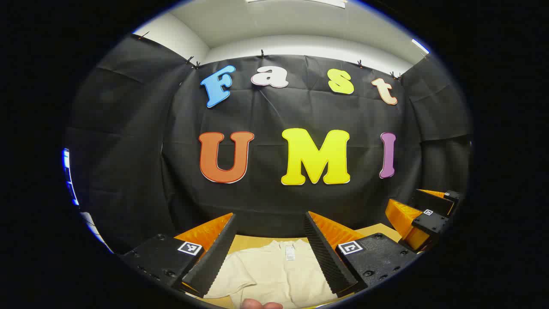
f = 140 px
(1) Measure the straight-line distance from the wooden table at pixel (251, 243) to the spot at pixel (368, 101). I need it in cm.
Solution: 113.8
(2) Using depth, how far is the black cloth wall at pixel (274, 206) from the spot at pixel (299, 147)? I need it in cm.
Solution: 34.4
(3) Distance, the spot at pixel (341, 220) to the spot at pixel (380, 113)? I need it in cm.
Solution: 78.1
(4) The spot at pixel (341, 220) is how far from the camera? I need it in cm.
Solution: 60.9
